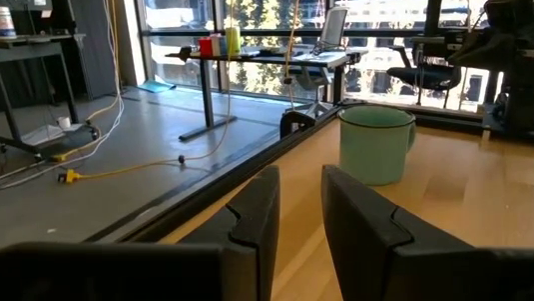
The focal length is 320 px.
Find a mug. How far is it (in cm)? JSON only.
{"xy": [374, 143], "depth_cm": 44.5}
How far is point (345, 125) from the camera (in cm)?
46.2
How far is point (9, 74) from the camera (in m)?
3.32
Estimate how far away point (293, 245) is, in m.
0.35
